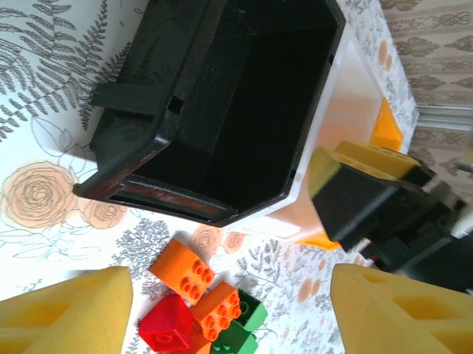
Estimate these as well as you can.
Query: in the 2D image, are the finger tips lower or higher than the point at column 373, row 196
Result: Lower
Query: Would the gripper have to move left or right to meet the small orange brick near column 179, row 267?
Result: Left
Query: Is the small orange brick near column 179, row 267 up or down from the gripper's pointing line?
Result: Down
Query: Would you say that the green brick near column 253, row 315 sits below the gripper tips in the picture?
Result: Yes
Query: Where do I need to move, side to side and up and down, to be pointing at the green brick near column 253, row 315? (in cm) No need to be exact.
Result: Right: 3 centimeters, then down: 20 centimeters
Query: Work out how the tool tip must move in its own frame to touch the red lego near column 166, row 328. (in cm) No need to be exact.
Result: Left: 5 centimeters, then down: 14 centimeters, then forward: 8 centimeters
